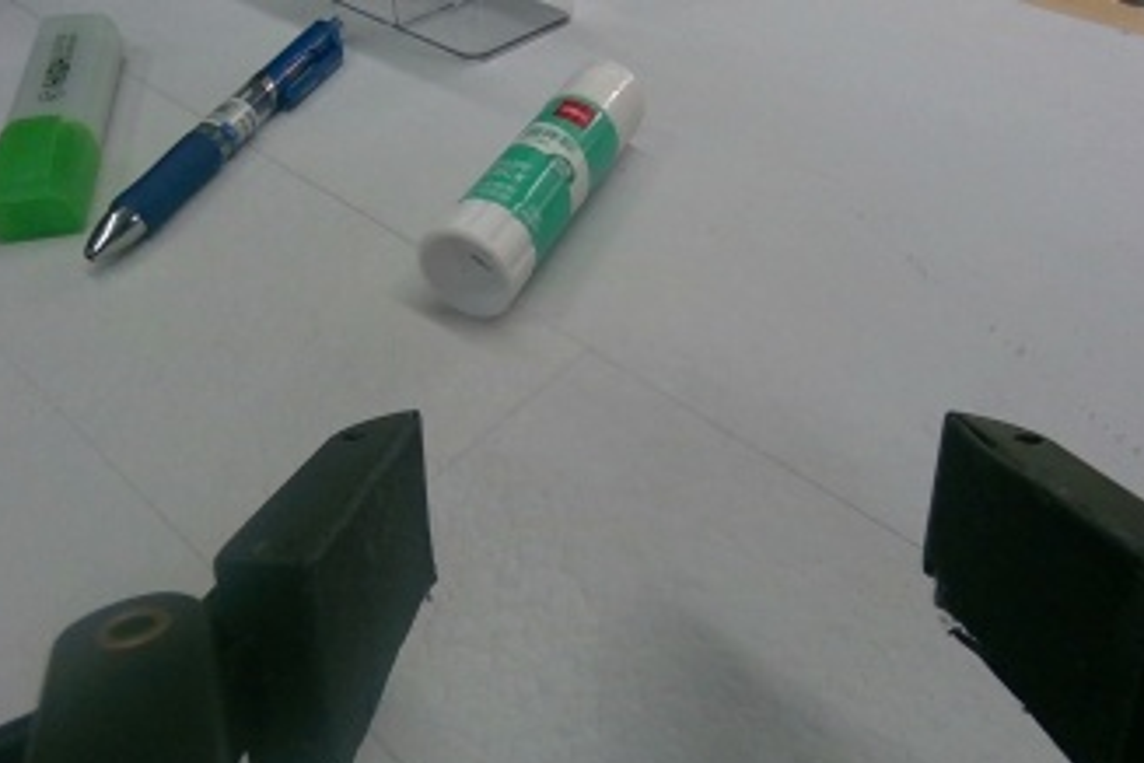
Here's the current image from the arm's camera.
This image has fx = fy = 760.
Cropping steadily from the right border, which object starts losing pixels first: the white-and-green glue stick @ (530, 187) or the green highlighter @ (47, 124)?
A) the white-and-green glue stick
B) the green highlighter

A

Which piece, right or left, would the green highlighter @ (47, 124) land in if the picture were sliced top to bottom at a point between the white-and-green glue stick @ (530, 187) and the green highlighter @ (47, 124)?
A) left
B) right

A

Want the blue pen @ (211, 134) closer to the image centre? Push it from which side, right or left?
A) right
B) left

B

